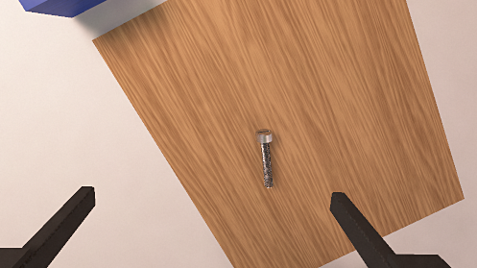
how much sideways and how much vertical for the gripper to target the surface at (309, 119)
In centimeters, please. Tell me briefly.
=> You'd go 8.5 cm to the right and 0.2 cm up.
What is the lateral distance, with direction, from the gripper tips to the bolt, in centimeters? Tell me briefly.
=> That's 4.1 cm to the right.
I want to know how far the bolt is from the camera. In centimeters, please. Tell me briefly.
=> About 22.0 cm.
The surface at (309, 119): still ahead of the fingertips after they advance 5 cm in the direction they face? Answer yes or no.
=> yes
